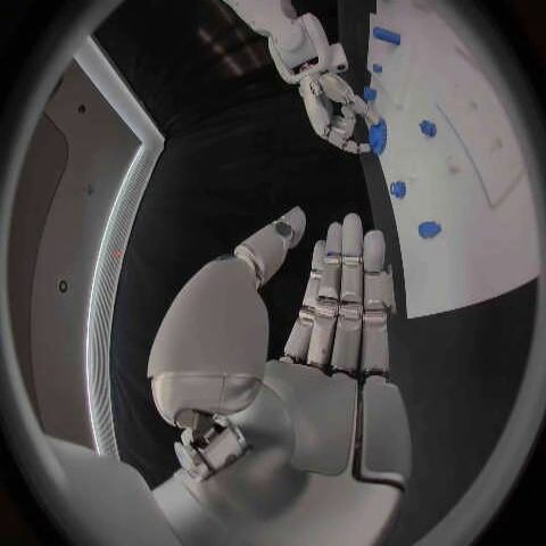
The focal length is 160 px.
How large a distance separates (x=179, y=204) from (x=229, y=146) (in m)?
0.47

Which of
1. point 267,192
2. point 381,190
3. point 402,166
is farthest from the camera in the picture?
point 267,192

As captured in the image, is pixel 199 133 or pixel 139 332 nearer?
pixel 139 332

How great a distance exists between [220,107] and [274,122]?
0.67 meters

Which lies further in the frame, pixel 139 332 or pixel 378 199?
pixel 139 332

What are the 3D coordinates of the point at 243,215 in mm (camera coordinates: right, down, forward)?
(-164, -235, 746)

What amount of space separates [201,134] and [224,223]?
0.91 metres

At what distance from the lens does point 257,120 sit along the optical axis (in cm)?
91.5

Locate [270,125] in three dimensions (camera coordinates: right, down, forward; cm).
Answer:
(-4.6, -80.4, 86.8)

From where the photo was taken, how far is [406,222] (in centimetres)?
18.8

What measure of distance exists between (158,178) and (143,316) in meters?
1.00

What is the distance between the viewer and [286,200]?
70.5 cm

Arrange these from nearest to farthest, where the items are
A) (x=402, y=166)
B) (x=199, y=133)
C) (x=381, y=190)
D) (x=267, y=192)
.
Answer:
(x=402, y=166)
(x=381, y=190)
(x=267, y=192)
(x=199, y=133)

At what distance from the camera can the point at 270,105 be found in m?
0.93

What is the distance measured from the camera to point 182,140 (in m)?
1.14

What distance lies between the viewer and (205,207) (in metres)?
0.83

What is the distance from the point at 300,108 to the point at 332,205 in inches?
28.45

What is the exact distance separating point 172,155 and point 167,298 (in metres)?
1.15

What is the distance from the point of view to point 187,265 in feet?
2.51

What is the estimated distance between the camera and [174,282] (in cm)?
76.1

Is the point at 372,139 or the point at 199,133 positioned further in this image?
the point at 199,133

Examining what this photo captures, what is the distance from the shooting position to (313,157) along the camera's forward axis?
725 mm

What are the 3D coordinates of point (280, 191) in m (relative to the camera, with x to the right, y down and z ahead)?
(0.017, -0.326, 0.724)
